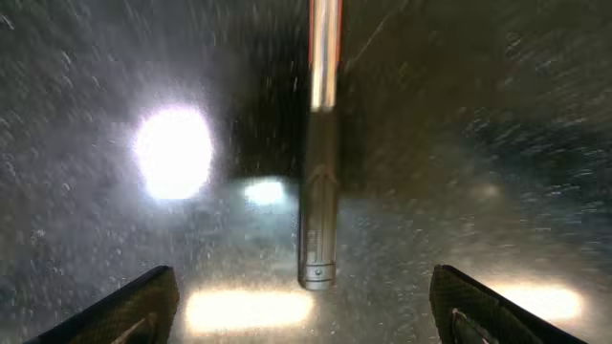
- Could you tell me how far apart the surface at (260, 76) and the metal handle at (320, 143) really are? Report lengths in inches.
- 1.8 inches.
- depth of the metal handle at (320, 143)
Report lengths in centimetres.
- 16.3 centimetres.
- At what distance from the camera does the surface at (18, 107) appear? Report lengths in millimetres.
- 153 millimetres.
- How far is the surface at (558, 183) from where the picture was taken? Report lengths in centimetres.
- 19.3 centimetres.
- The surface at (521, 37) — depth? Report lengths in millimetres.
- 162 millimetres.
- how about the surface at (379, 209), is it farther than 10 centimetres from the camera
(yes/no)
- Yes.
